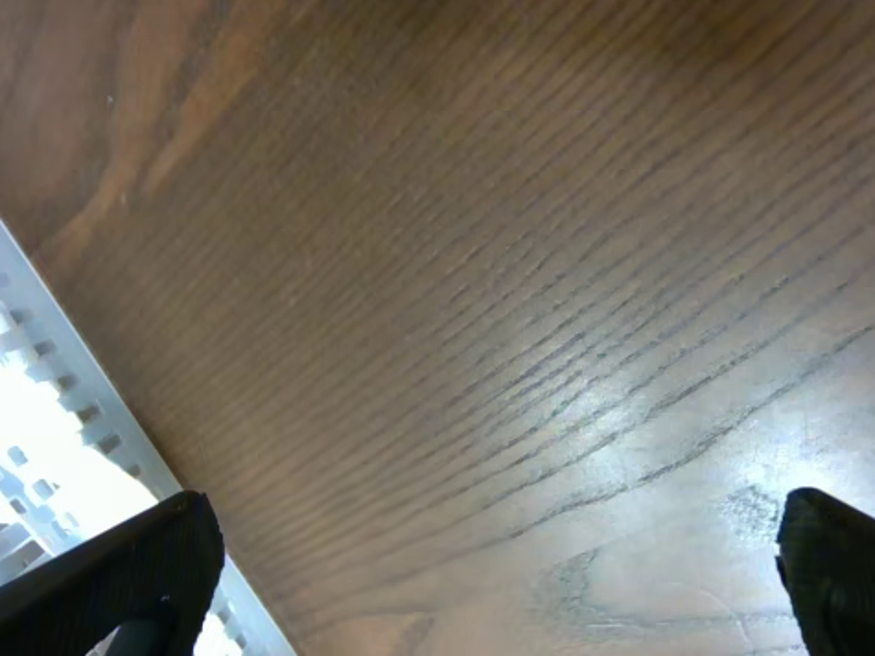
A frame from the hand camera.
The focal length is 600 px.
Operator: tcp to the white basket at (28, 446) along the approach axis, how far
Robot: That'd be 3.6 in.
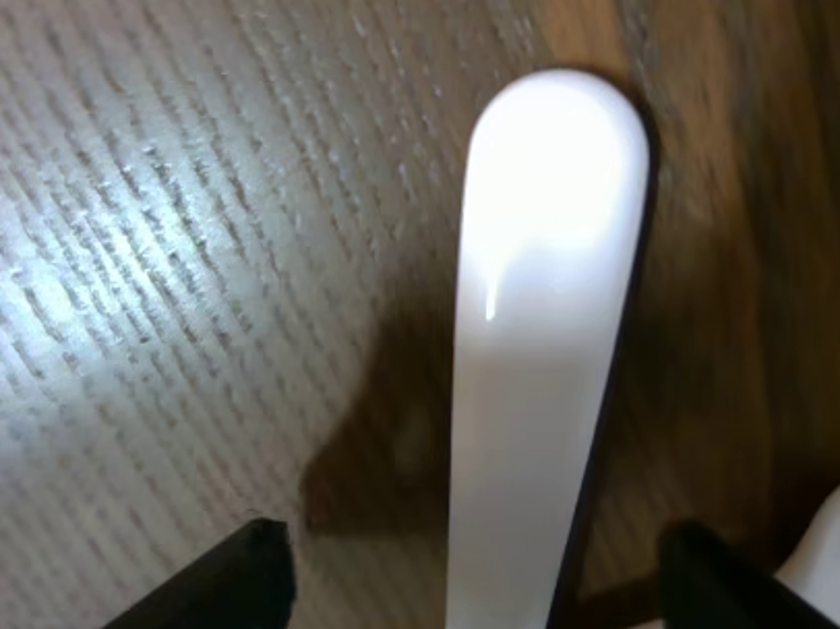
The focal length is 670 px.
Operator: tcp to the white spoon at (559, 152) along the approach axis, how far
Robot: That'd be 0.6 in.
